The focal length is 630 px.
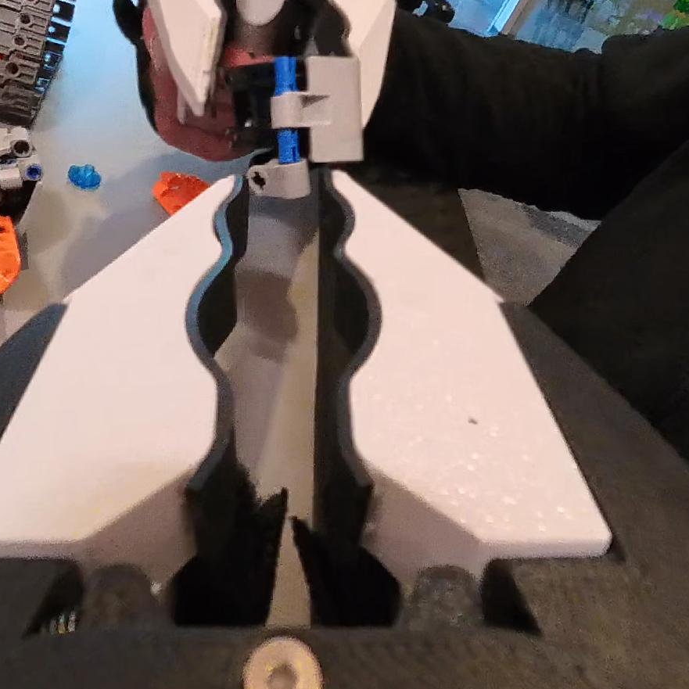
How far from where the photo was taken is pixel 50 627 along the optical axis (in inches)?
2.43

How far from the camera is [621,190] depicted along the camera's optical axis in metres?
0.42

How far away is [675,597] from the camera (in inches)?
2.60

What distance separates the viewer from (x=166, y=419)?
76 mm

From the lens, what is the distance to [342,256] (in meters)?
0.10

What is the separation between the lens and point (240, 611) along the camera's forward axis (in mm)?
202

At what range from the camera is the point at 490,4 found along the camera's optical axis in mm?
4538

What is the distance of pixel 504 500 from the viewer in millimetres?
72

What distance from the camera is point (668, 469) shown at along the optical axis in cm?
7.7

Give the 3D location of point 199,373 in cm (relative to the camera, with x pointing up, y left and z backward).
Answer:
(-0.3, 1.9, -8.2)
